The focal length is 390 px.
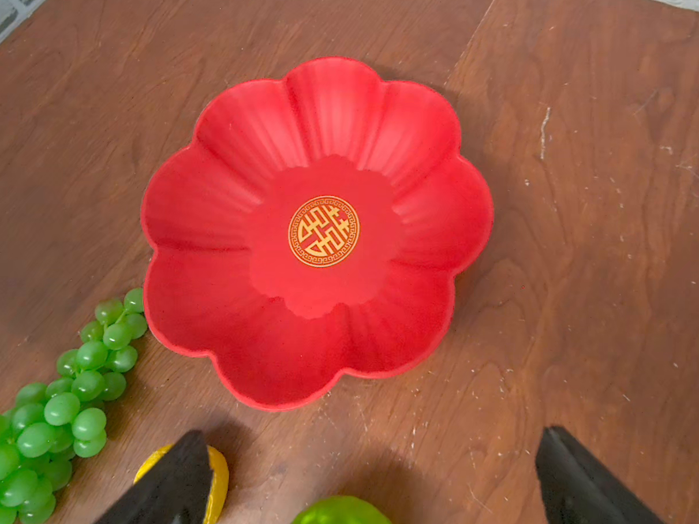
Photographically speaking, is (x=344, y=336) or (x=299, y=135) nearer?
(x=344, y=336)

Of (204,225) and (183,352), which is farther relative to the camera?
(204,225)

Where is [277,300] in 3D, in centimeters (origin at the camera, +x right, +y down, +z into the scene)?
(-5.6, 2.8, 31.6)

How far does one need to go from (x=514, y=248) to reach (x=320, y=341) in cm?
16.3

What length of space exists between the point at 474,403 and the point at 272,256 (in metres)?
0.187

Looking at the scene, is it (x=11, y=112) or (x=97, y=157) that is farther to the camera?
(x=11, y=112)

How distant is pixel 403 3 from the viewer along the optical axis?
0.403 meters

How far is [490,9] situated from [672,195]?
243 mm

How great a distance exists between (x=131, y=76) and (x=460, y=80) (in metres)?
0.360

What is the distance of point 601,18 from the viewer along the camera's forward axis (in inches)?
13.77

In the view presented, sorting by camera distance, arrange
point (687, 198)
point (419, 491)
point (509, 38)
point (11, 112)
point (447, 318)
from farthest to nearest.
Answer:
point (11, 112)
point (509, 38)
point (687, 198)
point (419, 491)
point (447, 318)

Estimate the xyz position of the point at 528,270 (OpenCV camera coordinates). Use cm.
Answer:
(13.7, 0.6, 29.1)

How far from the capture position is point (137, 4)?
480 mm

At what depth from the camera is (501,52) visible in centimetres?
35.9

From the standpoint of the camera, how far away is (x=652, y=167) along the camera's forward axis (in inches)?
11.71

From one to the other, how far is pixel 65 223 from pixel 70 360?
145mm

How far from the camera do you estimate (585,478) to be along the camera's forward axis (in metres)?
0.075

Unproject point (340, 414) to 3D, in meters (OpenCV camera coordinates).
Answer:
(-0.006, 0.099, 0.285)

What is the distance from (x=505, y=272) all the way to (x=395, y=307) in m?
0.090

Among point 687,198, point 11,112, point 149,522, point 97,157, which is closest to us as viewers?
point 149,522

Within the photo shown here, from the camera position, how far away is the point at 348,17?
0.409 meters

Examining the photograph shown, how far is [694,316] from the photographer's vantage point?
26.0 cm

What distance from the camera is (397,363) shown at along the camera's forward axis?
0.241 meters
